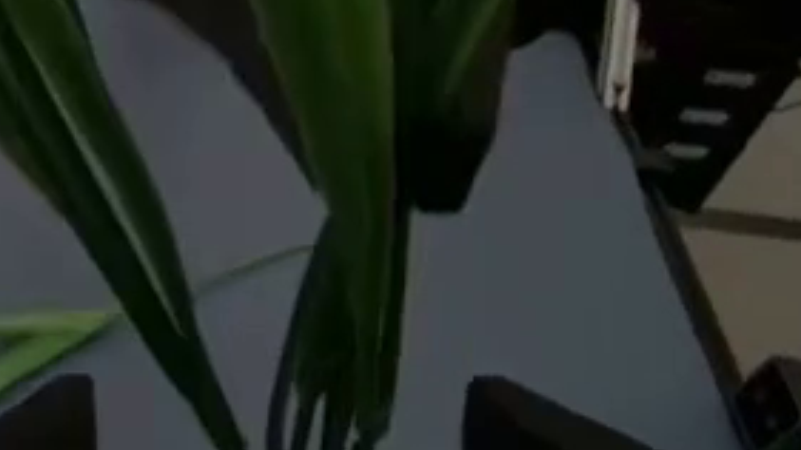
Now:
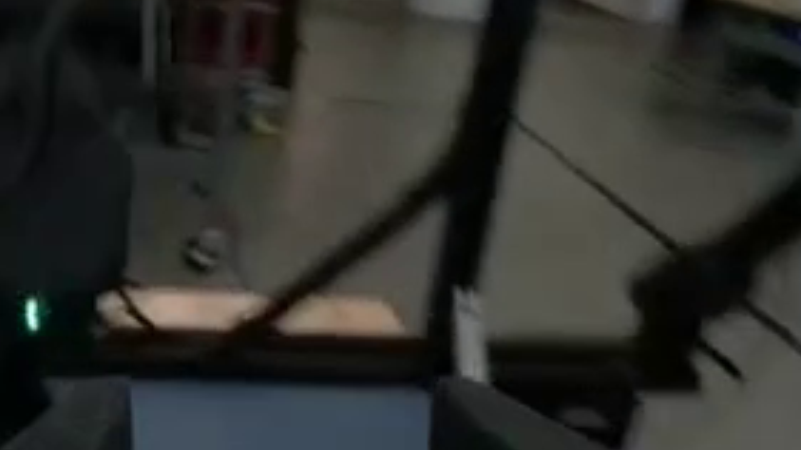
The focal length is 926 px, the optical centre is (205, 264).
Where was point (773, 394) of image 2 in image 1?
out of view
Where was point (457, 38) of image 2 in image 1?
out of view
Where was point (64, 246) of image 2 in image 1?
moved
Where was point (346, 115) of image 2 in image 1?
out of view
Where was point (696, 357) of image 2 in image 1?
out of view
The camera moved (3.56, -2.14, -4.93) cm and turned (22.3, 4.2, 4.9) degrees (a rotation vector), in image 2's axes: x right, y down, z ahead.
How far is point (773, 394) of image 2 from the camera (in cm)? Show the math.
In image 1: out of view, so can't triangulate
Estimated depth ≈ 258.8 cm
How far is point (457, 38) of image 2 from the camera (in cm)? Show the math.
In image 1: out of view, so can't triangulate
Estimated depth ≈ 623.4 cm
